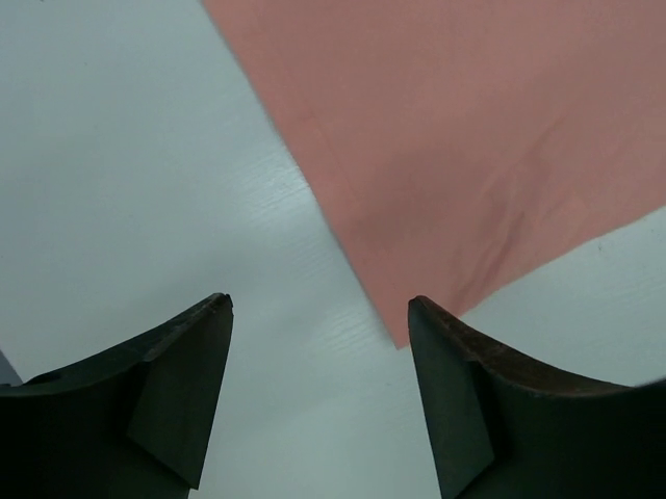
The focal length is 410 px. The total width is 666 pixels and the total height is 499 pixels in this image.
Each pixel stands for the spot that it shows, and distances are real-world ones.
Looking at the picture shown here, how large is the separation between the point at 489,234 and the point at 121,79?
0.265 m

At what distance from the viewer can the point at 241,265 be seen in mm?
286

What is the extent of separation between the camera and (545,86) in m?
0.246

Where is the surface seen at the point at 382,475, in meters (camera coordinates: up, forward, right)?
(-0.169, 0.310, 0.036)

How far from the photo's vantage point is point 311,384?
0.299 m

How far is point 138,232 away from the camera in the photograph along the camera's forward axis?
0.943ft

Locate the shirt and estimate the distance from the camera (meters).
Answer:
(468, 135), 0.256 meters

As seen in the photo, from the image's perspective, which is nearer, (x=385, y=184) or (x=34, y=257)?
(x=385, y=184)

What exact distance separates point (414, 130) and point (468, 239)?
0.260 feet

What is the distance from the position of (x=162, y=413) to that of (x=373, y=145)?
211mm

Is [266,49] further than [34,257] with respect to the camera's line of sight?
No

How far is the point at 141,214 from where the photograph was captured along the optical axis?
28.5cm

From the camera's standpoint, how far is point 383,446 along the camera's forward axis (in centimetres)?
30.4

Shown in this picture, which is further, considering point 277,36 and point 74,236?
point 74,236

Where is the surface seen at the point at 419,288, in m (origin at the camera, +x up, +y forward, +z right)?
(-0.022, 0.277, 0.057)

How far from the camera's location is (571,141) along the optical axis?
0.822ft

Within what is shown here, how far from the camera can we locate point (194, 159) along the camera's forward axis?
0.900 ft

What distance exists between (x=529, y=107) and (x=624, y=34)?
0.064 meters
